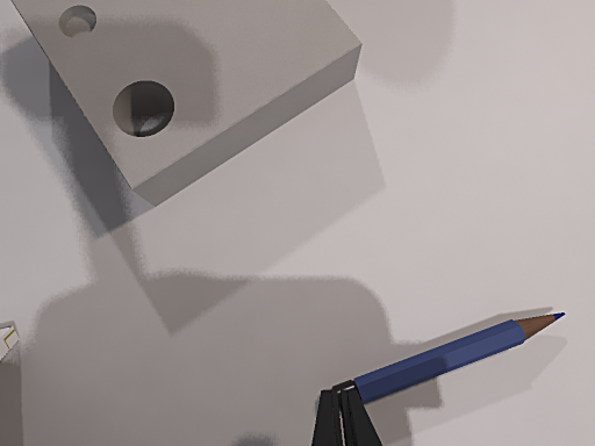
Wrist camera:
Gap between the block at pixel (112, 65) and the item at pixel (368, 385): 9.2 cm
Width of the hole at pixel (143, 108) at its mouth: 2.2 cm
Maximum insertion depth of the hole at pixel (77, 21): 0.4 cm
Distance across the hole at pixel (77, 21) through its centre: 1.4 cm
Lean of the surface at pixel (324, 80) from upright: 0 deg
